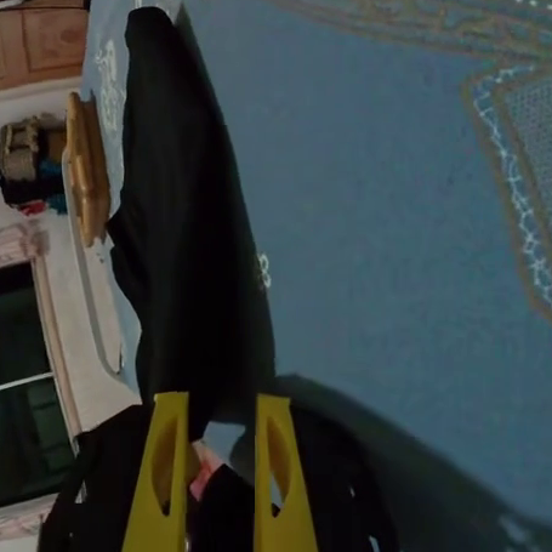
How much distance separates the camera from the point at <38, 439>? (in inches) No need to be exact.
Approximately 99 inches
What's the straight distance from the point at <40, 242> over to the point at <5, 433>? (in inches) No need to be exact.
Approximately 76 inches
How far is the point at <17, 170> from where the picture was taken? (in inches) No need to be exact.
Approximately 90 inches
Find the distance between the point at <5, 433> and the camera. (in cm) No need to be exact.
Approximately 239 centimeters
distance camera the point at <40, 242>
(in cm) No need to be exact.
Approximately 284 centimeters
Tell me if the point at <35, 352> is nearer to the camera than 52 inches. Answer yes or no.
No
